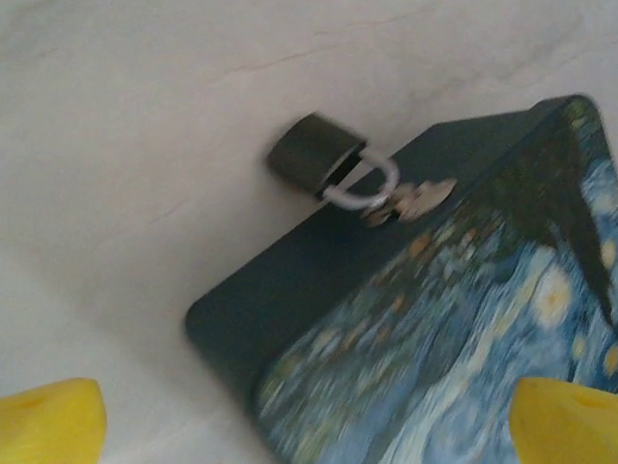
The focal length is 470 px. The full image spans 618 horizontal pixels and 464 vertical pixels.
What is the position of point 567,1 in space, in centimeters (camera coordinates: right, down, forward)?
(16.0, -14.2, 28.6)

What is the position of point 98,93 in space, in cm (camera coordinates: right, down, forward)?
(-7.3, -4.8, 16.0)

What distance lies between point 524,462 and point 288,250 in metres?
0.111

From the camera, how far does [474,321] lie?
0.508 ft

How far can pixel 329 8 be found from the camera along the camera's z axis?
20.3 cm

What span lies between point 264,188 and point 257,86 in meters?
0.042

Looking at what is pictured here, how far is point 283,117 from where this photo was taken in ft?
0.644

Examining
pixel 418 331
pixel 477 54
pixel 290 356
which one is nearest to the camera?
pixel 290 356

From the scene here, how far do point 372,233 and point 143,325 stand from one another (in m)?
0.092

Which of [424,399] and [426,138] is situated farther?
[426,138]

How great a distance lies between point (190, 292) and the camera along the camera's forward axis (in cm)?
18.3

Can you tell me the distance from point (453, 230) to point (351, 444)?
0.071 meters

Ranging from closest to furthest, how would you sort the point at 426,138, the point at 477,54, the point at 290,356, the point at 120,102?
the point at 290,356 → the point at 120,102 → the point at 426,138 → the point at 477,54

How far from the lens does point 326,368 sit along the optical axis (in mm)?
127

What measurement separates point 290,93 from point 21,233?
0.115 meters

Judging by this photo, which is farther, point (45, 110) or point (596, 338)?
point (596, 338)

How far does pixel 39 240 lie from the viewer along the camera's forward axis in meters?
0.155

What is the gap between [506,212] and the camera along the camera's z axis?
0.158 metres

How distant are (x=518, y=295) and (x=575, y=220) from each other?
41mm

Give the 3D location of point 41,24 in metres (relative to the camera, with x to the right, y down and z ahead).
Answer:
(-0.088, -0.068, 0.150)

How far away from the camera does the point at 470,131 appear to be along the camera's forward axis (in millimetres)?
196

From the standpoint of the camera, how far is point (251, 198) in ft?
0.630

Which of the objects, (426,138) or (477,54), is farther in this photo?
(477,54)
